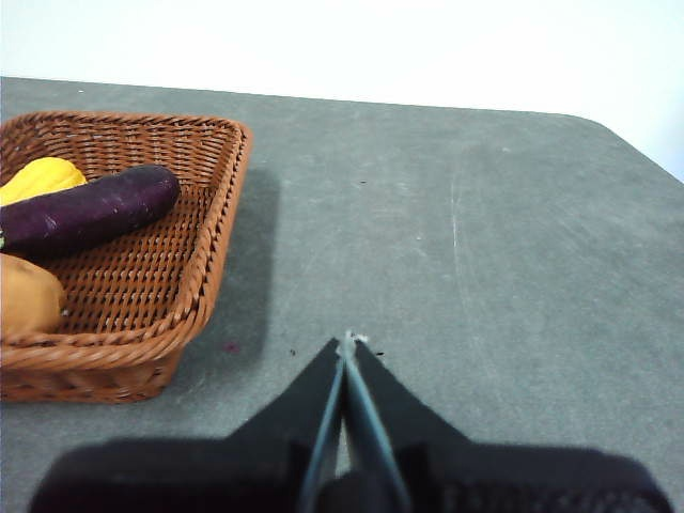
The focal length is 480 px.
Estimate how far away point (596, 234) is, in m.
0.44
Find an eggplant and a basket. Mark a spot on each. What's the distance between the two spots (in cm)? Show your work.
Eggplant: at (67, 221), depth ~ 29.2 cm
Basket: at (141, 289), depth ~ 30.9 cm
Difference in the image plane ~ 5.6 cm
Depth difference = 30.9 - 29.2 = 1.7 cm
Total distance = sqrt(difference in the image plane**2 + depth difference**2) = sqrt(5.6**2 + 1.7**2) = 5.9 cm
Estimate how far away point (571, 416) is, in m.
0.27
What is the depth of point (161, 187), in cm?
35.4
